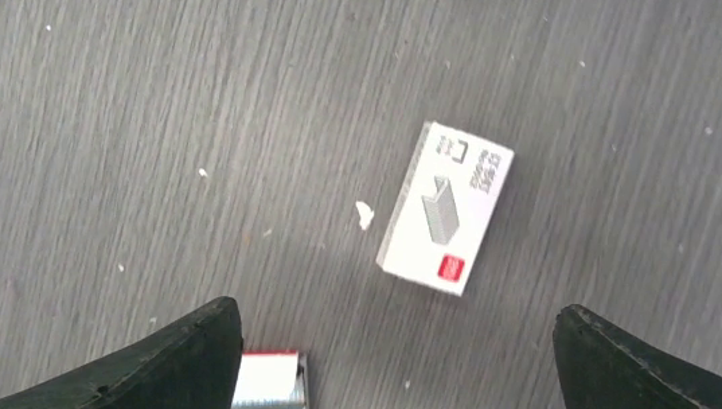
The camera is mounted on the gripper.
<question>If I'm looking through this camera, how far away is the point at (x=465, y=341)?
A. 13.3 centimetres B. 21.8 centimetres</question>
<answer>B</answer>
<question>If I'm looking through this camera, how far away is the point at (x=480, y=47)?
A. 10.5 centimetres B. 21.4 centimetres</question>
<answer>B</answer>
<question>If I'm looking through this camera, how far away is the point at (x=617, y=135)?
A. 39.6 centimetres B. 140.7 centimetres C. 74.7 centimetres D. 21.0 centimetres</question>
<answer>D</answer>
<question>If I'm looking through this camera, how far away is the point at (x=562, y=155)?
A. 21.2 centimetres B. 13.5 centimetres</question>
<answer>A</answer>
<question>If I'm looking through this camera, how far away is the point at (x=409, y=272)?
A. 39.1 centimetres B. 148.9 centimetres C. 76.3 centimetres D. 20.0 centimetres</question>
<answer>D</answer>
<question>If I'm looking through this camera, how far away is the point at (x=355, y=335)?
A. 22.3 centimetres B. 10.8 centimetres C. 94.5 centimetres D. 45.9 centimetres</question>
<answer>A</answer>
